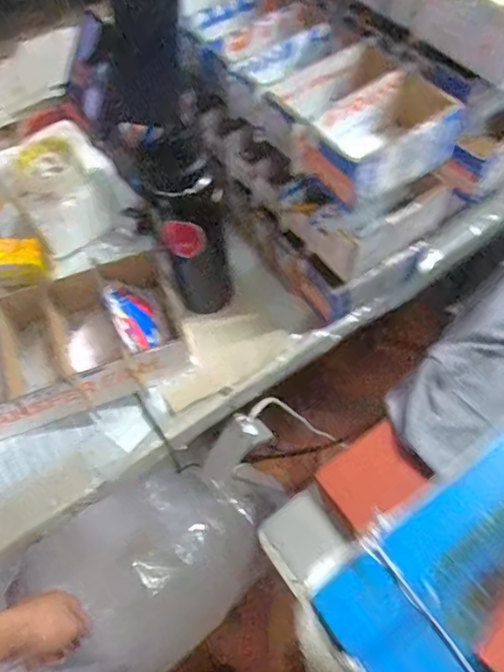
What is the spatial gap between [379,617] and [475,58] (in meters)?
0.559

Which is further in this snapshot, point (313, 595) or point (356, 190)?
point (356, 190)

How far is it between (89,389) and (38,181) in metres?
0.304

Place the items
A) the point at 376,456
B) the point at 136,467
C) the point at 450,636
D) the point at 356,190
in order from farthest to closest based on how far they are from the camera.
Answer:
the point at 136,467 → the point at 356,190 → the point at 376,456 → the point at 450,636

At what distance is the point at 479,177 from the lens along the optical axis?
27.29 inches

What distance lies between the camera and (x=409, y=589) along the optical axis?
31.4 centimetres

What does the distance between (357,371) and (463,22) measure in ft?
2.129

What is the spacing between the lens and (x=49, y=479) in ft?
2.075

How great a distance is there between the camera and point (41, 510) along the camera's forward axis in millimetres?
613

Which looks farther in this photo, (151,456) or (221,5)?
(221,5)

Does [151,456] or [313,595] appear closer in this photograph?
[313,595]

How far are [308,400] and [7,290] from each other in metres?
0.598

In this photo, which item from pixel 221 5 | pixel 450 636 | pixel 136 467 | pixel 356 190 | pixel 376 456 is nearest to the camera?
pixel 450 636

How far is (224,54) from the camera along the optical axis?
69.9 centimetres

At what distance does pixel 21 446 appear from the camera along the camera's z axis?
66.3 cm

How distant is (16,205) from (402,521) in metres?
0.685

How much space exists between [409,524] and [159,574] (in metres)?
0.586

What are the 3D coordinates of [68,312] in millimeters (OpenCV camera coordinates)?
(-245, -31, 707)

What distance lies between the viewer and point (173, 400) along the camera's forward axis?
26.64 inches

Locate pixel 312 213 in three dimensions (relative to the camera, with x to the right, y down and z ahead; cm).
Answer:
(7.3, -14.6, 63.5)

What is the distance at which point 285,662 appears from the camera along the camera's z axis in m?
1.154

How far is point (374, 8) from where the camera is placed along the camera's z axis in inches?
25.39

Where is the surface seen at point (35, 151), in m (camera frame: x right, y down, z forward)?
(-0.307, -0.261, 0.750)
